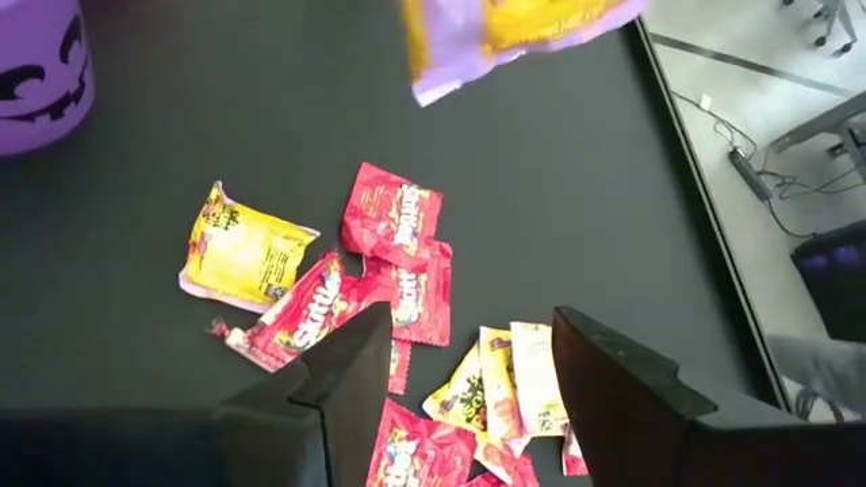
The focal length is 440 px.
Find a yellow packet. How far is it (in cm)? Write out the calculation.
Pixel: (248, 245)
Edge pixels: (192, 231), (292, 282)
Size in the image = sqrt((292 - 192)^2 + (282 - 231)^2) = 112 px
Real size ≈ 7.0 cm
Distance from the camera = focal length * real size / size in the image = 440 * 7.0 / 112 = 27.5 cm
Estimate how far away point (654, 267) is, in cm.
45.1
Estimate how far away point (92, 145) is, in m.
0.283
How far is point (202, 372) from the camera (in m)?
0.263
